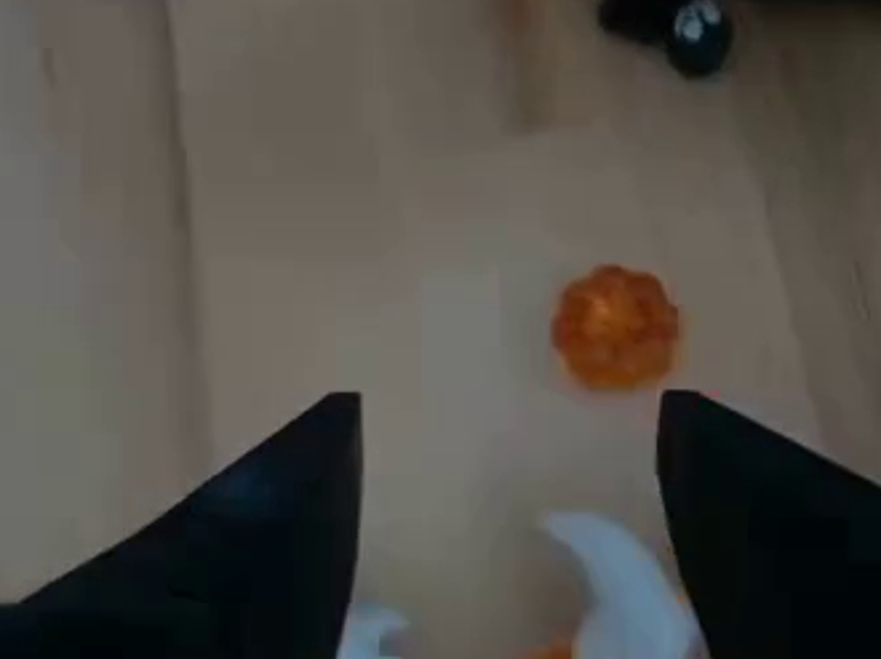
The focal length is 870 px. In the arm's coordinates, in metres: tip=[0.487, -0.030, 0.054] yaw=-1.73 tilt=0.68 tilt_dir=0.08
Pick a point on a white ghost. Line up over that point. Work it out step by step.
White ghost: pixel (620, 590)
Going straight down, the gripper lands at: (546, 458)
Offset right in the image ≈ 0.012 m
Offset up in the image ≈ -0.022 m
Image right, in the arm's axes = (cos(yaw), sin(yaw)) = (cos(-1.73), sin(-1.73)) = (-0.159, -0.987)
Image up, in the arm's axes = (-sin(yaw), cos(yaw)) = (0.987, -0.159)
Move = offset right * image right + offset up * image up = 0.012 * (-0.159, -0.987) + (-0.022) * (0.987, -0.159) = (-0.024, -0.008) m
Goal = tip + move = (0.487, -0.030) + (-0.024, -0.008) = (0.463, -0.038) m
Distance to move = sqrt((-0.024)^2 + (-0.008)^2) = 0.025 m
Lined up before moving (within 0.02 m)? 0.025 >= 0.02, so no
